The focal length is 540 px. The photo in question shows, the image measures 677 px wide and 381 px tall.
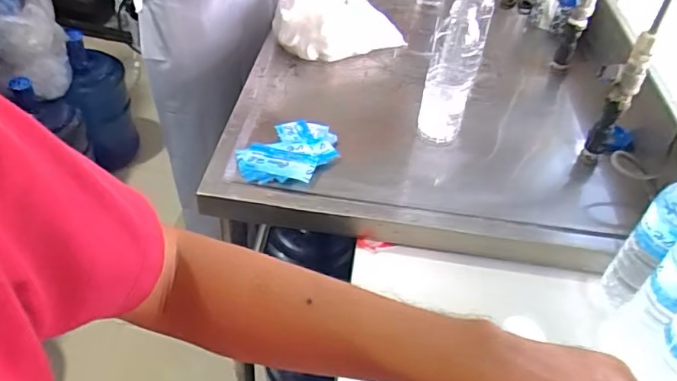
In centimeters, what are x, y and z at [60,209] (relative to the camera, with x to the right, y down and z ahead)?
(-13.8, 0.9, 26.9)

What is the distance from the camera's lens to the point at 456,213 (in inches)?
27.86

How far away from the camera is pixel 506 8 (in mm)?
1115

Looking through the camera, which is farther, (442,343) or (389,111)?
(389,111)

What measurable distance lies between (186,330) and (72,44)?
4.929ft

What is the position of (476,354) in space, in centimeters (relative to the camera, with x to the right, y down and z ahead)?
(7.3, 8.6, 29.4)

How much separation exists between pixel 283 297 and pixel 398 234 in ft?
1.210

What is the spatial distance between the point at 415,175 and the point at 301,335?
46.1 cm

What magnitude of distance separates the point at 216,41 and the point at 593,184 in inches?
27.25

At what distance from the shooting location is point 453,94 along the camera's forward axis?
775 mm

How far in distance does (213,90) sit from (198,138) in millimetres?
110

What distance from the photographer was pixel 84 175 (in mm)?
292

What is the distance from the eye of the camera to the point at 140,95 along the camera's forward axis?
2168 millimetres

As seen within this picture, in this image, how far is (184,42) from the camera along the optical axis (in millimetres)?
1023

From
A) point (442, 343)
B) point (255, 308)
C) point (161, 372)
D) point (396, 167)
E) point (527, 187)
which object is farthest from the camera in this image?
point (161, 372)

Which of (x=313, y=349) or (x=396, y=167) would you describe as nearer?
(x=313, y=349)

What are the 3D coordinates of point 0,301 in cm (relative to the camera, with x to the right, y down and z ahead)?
(-14.7, 4.8, 23.8)

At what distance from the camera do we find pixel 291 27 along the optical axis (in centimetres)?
91.6

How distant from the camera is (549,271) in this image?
68.8cm

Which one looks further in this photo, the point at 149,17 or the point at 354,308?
the point at 149,17

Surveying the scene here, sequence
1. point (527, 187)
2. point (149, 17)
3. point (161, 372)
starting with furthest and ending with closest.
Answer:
point (161, 372)
point (149, 17)
point (527, 187)

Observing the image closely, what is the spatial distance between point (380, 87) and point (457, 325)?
2.107ft

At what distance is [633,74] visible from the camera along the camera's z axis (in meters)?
0.686
